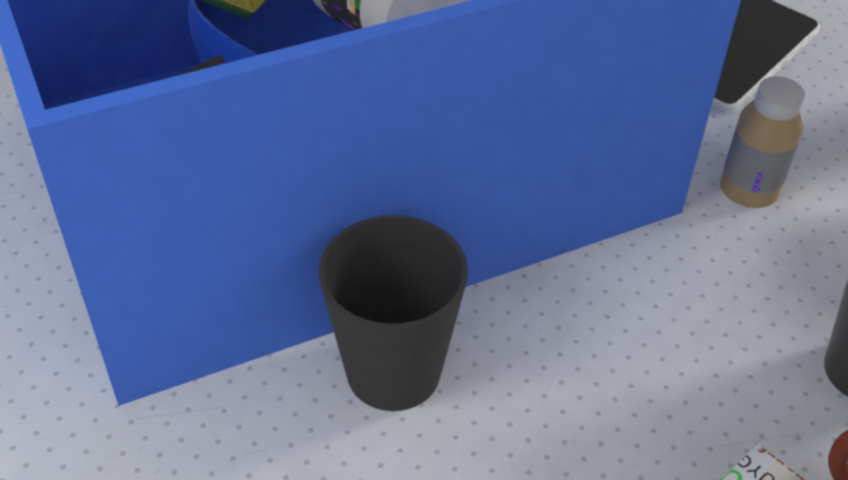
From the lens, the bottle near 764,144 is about 73.5 cm away.
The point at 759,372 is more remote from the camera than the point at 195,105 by 15.6 cm.
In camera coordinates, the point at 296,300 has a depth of 65.8 cm.
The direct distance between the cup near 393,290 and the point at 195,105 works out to 19.3 cm.
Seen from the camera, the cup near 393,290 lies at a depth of 66.6 cm.
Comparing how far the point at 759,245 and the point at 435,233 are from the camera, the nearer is the point at 435,233.
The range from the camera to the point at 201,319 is 63.3 cm.
